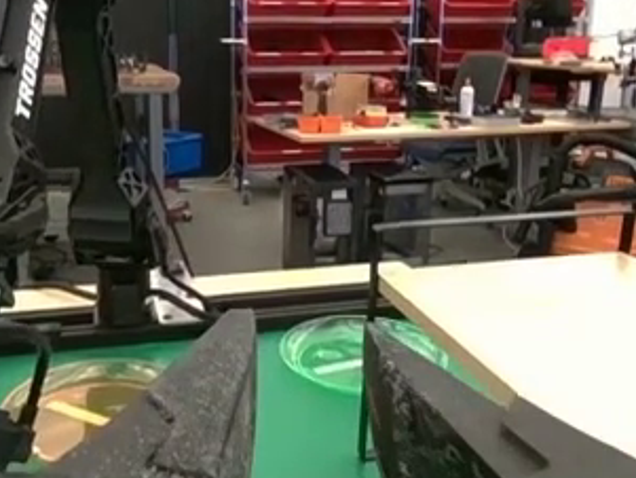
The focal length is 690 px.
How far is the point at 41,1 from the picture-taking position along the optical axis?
1.442ft

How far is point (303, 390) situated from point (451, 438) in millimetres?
529

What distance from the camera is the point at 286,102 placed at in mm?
3666

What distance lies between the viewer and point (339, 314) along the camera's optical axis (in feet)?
2.380

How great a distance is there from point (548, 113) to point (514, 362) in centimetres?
347.0

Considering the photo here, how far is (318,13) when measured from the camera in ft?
11.824

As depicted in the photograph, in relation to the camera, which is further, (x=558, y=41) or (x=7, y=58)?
(x=558, y=41)

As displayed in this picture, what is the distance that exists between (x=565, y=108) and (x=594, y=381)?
3.750 metres

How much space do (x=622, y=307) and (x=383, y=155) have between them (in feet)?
9.780

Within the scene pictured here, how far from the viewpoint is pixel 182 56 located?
377.0 centimetres

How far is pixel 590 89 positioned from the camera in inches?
145.00

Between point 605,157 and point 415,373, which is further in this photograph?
point 605,157

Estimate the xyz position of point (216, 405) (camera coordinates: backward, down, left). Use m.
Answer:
(-0.073, 0.018, 0.011)

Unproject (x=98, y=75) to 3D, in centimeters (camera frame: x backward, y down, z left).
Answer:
(-56.7, -14.1, 19.0)

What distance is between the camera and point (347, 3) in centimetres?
363.3

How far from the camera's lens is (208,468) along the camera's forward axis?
0.199 feet

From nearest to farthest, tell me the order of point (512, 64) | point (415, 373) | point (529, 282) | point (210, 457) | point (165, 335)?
point (210, 457)
point (415, 373)
point (529, 282)
point (165, 335)
point (512, 64)

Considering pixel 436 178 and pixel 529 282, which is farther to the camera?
pixel 436 178

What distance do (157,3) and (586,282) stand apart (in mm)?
3655

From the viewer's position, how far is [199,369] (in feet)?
0.269

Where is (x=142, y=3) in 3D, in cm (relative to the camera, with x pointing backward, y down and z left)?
(-366.4, -131.1, 97.8)

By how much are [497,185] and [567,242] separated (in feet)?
2.522

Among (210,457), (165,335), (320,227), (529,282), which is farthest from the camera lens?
(320,227)
